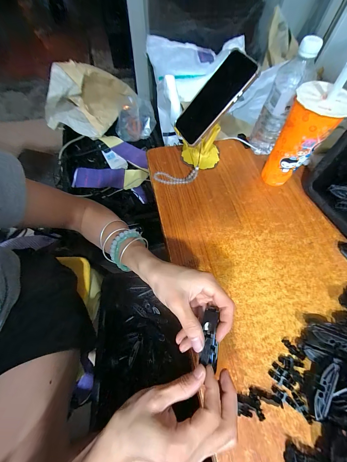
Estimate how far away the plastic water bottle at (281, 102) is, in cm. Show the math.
Endpoints: (320, 38), (252, 149)
Actual span ≈ 27.1 cm
Span in pixels = sqrt((320 - 252)^2 + (149 - 38)^2) = 130 px
Focal length ≈ 210 px
Depth = focal length * actual span / span in pixels = 210 * 27.1 / 130 = 43.8 cm
